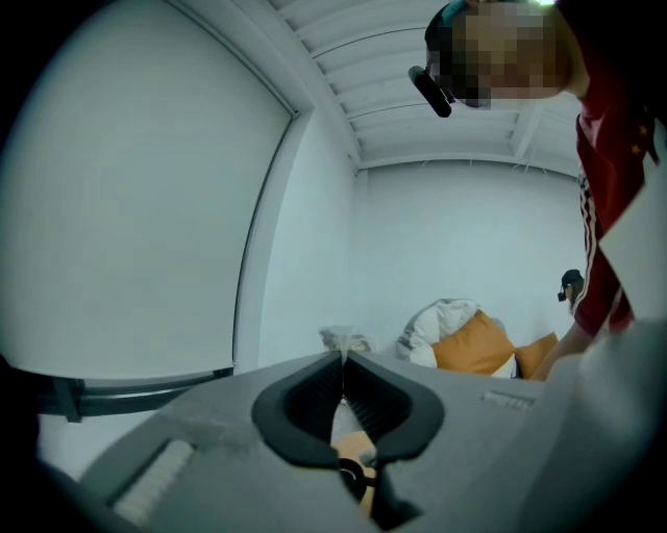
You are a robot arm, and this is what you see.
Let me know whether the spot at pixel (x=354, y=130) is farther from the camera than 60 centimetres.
yes
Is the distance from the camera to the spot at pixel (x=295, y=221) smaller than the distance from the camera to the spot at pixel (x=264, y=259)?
no
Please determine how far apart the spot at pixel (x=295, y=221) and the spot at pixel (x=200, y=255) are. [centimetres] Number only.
53.7
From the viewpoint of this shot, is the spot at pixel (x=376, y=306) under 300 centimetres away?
yes
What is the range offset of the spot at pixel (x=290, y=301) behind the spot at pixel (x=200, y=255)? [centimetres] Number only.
28.0
